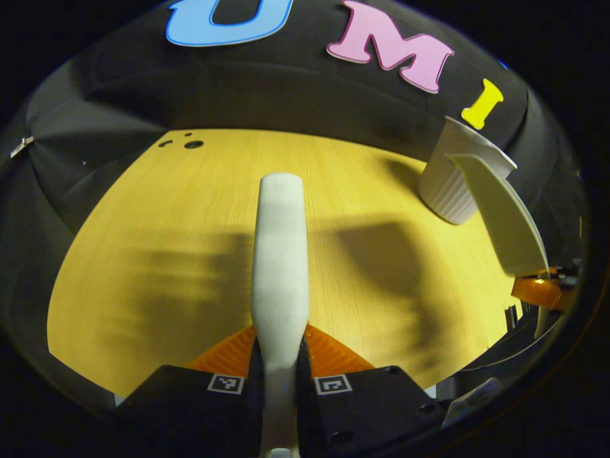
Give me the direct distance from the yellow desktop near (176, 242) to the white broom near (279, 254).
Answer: Approx. 0.207 meters
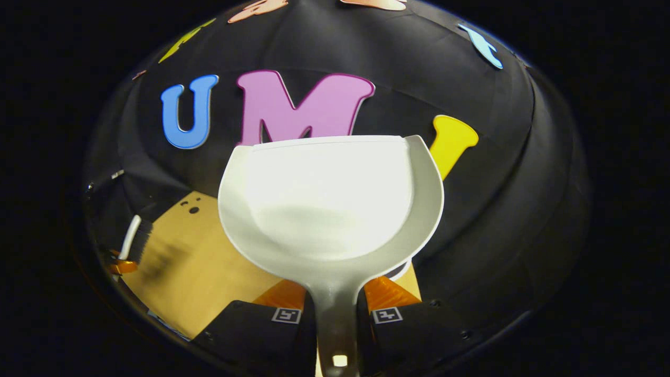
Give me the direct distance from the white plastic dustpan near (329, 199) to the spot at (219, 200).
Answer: Approx. 0.104 meters
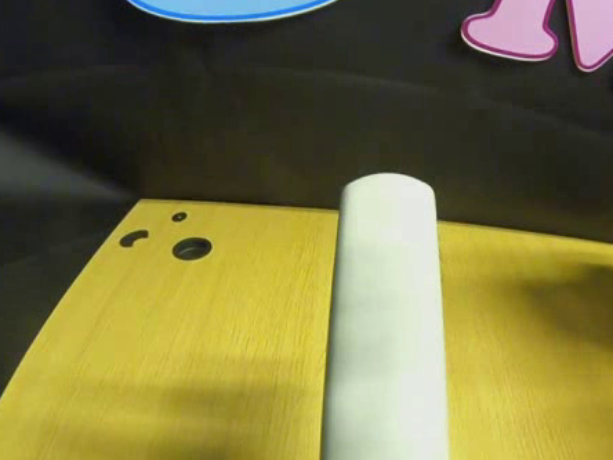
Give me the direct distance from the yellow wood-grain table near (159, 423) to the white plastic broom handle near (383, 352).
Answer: Approx. 0.322 meters
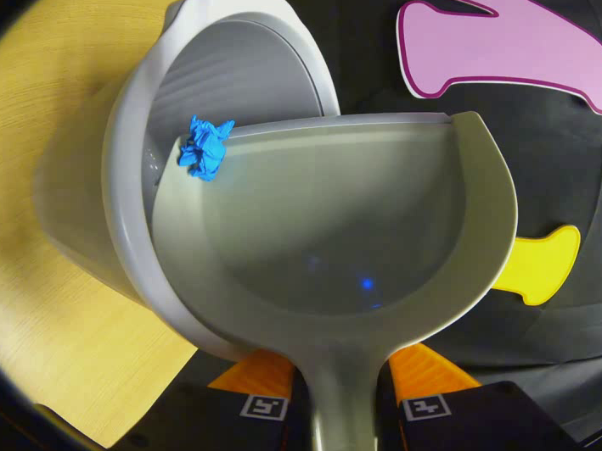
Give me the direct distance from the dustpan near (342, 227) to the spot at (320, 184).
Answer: Approx. 0.033 meters
